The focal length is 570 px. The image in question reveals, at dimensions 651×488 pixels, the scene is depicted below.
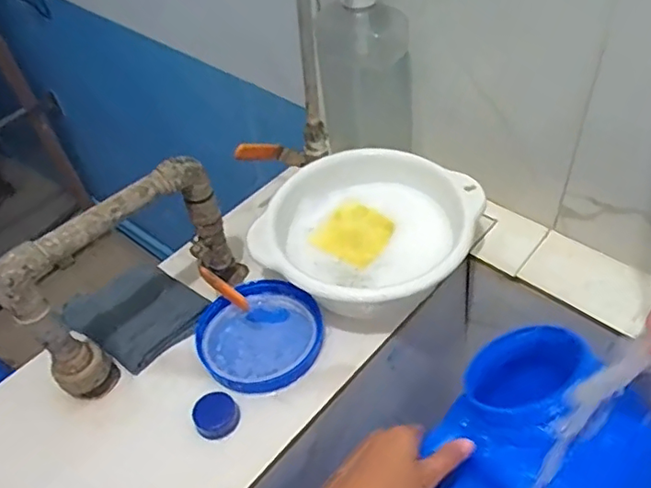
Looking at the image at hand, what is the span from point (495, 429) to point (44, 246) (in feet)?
1.28

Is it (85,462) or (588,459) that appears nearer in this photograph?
(588,459)

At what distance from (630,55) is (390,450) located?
1.247 feet

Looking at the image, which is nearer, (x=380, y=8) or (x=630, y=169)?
(x=630, y=169)

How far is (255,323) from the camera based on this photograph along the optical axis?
58.7 centimetres

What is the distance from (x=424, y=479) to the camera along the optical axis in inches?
16.48

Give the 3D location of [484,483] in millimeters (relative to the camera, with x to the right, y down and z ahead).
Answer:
(133, 202, 458)

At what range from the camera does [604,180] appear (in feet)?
1.79

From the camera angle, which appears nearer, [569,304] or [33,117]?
[569,304]

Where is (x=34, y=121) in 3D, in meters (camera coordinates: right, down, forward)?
(-0.815, -0.341, 1.716)

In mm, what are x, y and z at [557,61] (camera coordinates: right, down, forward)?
(216, -170, 524)

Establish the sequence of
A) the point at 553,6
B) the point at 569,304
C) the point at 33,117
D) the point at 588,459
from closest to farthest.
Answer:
the point at 588,459 → the point at 553,6 → the point at 569,304 → the point at 33,117

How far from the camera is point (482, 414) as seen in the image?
49.0cm

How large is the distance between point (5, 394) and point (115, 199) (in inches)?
9.31

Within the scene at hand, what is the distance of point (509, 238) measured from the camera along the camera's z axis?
629 mm

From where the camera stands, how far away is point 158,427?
528 mm

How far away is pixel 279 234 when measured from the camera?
0.58 metres

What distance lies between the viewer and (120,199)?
19.13 inches

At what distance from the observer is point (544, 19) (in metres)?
0.51

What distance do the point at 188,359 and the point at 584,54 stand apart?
464 mm

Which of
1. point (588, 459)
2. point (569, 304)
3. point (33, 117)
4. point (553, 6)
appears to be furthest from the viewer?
point (33, 117)

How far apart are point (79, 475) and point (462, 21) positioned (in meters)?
0.56

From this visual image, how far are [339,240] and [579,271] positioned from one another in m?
0.26
